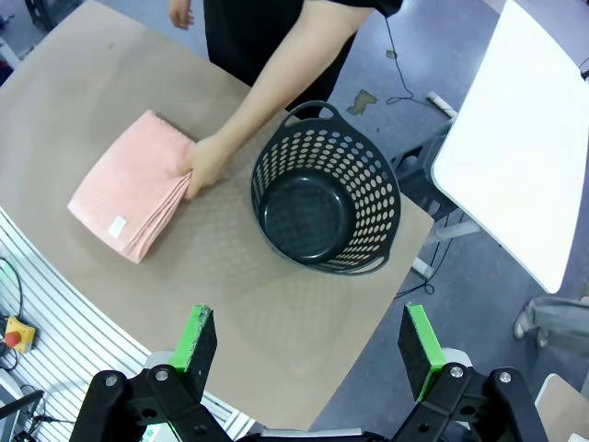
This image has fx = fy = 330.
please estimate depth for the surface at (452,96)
194.9cm.
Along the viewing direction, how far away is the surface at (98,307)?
59.4cm.
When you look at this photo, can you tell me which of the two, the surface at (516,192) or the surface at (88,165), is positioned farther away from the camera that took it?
The surface at (516,192).
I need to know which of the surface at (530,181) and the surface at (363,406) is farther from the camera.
The surface at (363,406).
